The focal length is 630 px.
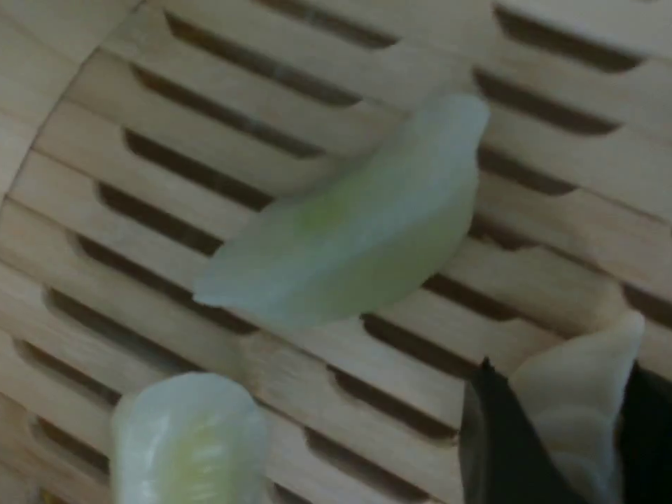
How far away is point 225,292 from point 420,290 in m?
0.04

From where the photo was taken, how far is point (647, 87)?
0.430 feet

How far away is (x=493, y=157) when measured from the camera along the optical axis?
13.6cm

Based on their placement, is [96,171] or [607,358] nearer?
[607,358]

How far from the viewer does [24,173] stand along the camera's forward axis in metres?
0.16

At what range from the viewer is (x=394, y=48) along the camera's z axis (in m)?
0.14

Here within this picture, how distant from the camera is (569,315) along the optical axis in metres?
0.13

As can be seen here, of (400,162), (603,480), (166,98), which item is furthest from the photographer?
(166,98)

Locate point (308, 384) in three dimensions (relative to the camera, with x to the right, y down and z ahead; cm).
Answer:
(-0.6, 2.9, 13.9)

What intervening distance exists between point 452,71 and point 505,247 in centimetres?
4.0

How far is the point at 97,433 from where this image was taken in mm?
150

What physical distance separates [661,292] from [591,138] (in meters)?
0.03

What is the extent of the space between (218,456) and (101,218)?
0.214 feet

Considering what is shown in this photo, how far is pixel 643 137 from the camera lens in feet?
0.43

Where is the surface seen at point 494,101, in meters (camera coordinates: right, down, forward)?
(0.033, -0.032, 0.136)

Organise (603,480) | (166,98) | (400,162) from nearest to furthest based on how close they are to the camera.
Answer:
(603,480) → (400,162) → (166,98)

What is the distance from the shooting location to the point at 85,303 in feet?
0.50

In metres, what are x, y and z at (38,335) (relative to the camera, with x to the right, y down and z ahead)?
(-0.074, 0.021, 0.156)

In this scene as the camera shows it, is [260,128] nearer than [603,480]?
No

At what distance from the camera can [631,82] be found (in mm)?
132

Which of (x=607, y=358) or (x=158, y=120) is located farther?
(x=158, y=120)

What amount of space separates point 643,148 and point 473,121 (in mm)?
34

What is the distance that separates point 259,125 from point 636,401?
96 mm
